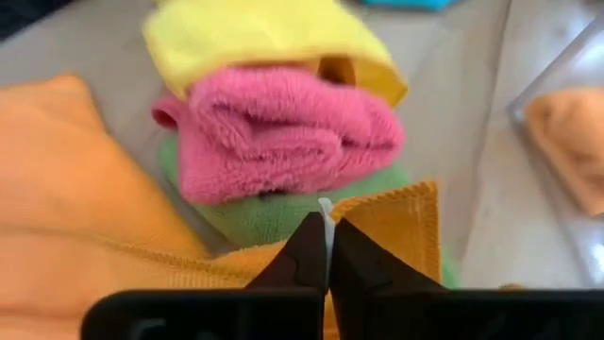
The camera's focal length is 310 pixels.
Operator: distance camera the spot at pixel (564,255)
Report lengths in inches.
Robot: 8.3 inches
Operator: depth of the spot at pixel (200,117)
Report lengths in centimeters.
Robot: 11.6 centimeters
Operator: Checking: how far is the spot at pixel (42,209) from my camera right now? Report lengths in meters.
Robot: 0.149 meters
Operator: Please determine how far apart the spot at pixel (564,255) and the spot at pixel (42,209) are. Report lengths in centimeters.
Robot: 31.8 centimeters
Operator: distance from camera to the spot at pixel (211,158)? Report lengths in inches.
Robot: 5.2 inches
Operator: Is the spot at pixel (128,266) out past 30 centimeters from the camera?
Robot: nope
